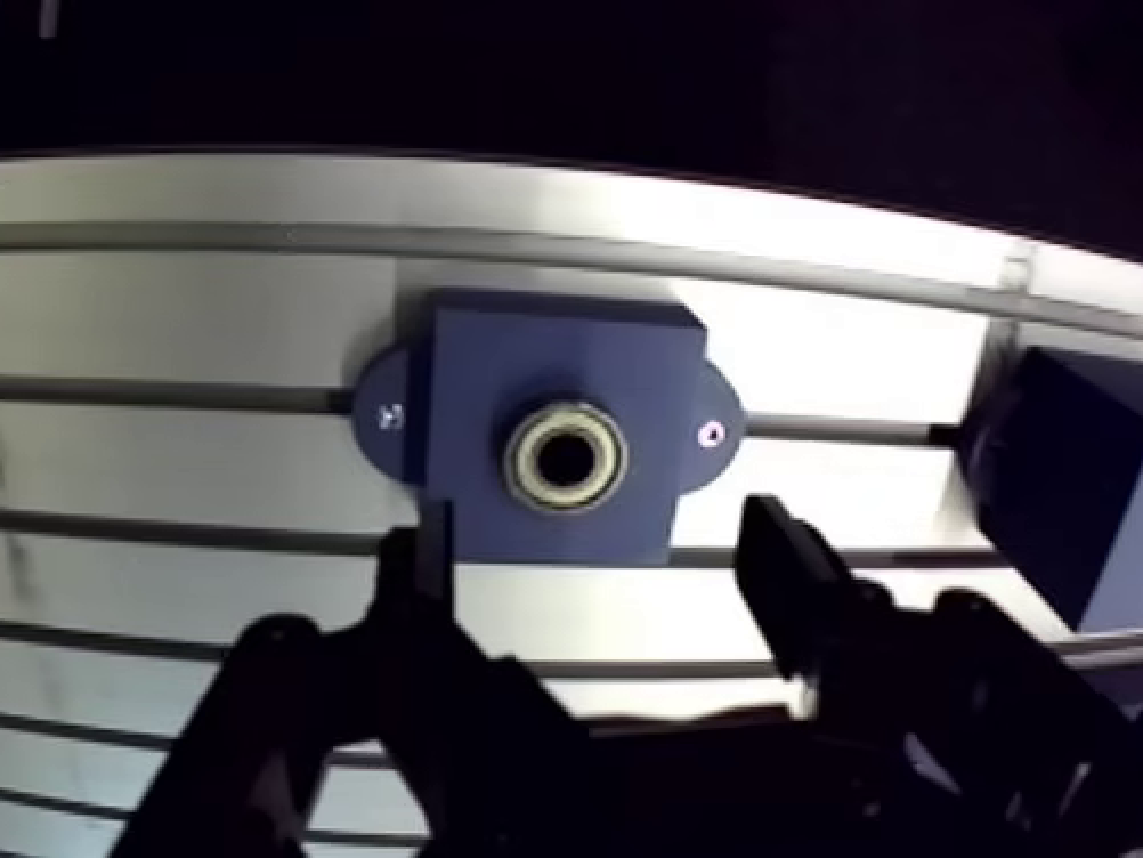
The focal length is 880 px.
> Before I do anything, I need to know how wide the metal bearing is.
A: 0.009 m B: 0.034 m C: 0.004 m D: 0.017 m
B
